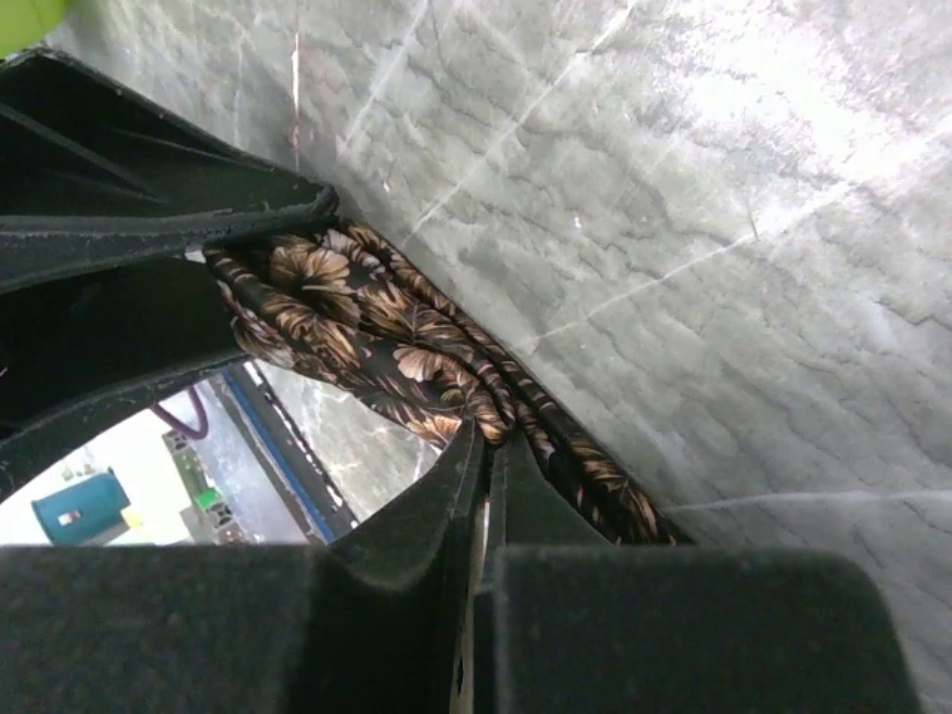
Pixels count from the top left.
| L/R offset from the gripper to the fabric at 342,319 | 38 millimeters to the left |
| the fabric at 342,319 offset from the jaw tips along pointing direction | 27 millimeters |
